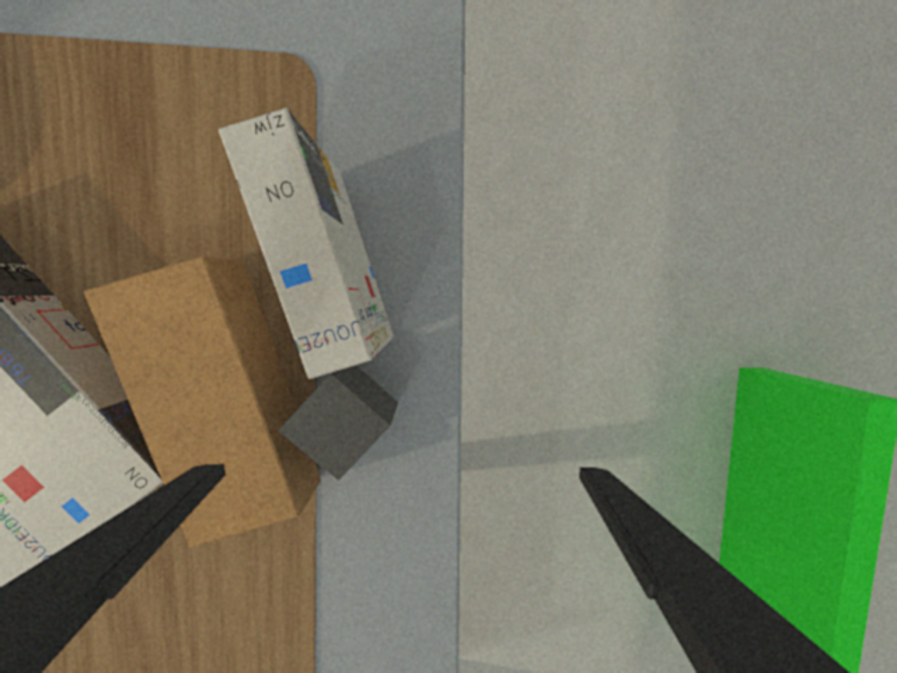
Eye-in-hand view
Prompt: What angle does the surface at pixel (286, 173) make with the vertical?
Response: 90 deg

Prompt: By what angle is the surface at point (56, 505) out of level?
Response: 0 deg

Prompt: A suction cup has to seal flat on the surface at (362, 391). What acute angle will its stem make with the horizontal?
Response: 1 deg

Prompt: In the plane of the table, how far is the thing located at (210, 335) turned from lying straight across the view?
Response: 74 deg

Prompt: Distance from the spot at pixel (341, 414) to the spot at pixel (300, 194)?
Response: 8.9cm

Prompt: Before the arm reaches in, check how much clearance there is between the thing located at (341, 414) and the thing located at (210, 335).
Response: 0.5cm

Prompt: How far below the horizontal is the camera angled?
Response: 83 deg

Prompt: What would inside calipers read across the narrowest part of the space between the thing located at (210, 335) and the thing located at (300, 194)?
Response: 3.6cm

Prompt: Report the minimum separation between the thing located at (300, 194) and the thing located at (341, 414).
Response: 0.5cm

